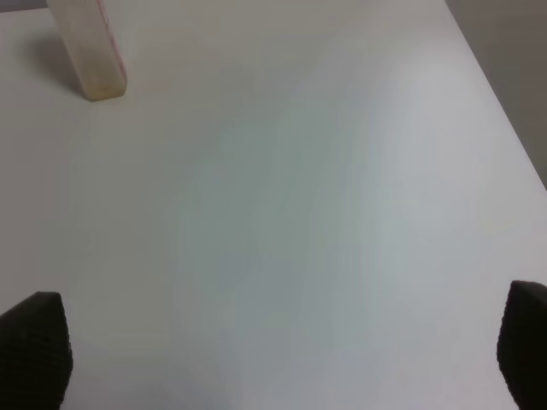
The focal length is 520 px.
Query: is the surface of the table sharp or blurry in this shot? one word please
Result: blurry
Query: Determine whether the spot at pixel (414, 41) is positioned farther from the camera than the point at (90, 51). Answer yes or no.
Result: Yes.
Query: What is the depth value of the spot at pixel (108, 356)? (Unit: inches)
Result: 13.4 in.
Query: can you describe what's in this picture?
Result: a plain, pale tabletop fills most of the view, with a darker grey area beyond its right edge. a beige, box-like object is partly cut off near the top left. the black tips of a gripper poke in at the lower left and right.
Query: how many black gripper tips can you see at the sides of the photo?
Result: there are two black gripper tips.
